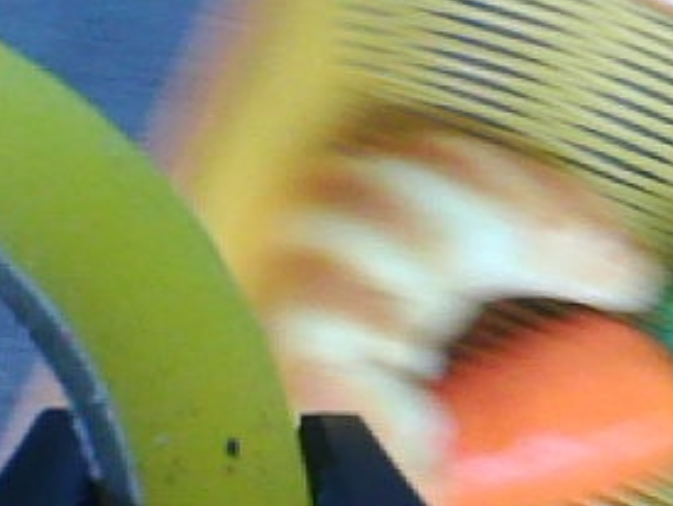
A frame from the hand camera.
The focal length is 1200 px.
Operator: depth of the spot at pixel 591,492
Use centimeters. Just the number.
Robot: 31.1
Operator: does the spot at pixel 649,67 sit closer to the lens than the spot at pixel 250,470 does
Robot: No
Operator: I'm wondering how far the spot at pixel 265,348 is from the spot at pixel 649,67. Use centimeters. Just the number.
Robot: 25.5
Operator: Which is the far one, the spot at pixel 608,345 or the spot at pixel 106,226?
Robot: spot at pixel 608,345
